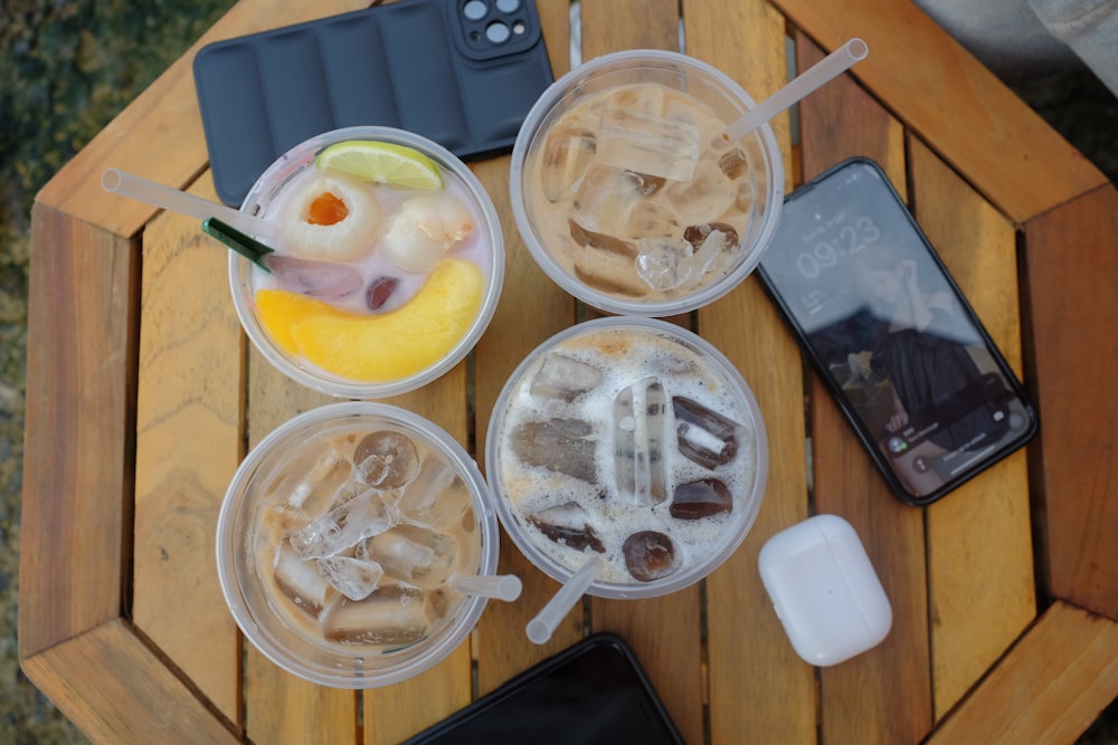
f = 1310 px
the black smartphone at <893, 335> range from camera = 52 cm
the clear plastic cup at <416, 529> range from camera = 48 cm
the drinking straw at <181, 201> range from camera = 46 cm
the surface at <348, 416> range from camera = 49 cm
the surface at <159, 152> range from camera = 53 cm
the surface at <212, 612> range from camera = 52 cm
